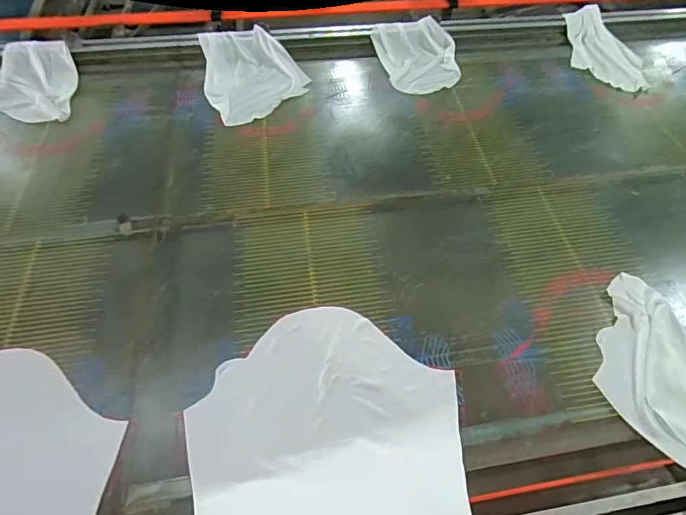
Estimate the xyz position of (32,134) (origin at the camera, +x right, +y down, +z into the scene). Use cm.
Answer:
(-73.7, -29.5, 118.4)

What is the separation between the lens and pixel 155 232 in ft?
3.13

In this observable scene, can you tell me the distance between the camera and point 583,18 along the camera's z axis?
1349mm

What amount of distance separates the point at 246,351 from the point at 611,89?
1.14 meters

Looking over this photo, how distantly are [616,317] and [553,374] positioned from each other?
0.572 ft

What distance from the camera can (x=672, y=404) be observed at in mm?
683

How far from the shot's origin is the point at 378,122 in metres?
1.14

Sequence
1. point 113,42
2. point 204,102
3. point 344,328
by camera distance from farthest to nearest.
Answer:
point 113,42
point 204,102
point 344,328

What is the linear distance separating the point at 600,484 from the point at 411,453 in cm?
27.7

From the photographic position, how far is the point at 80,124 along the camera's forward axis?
1.20 meters

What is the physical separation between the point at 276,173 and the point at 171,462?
60.1cm

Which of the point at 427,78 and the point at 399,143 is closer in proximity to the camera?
the point at 399,143

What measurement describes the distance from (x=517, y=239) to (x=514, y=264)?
0.05 m

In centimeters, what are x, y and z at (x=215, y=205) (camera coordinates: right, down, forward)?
(-26.2, -10.8, 99.8)

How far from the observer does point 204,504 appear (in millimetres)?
631

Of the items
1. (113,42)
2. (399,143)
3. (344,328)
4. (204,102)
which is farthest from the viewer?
(113,42)

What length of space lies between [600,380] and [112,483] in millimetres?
748

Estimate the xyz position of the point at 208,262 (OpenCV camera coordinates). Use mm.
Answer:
(-249, 9, 904)

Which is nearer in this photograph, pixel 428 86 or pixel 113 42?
pixel 428 86

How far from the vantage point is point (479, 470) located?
668 millimetres

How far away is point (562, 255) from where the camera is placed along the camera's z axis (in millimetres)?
871

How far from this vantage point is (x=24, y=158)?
1121 mm

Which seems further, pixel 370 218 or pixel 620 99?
pixel 620 99
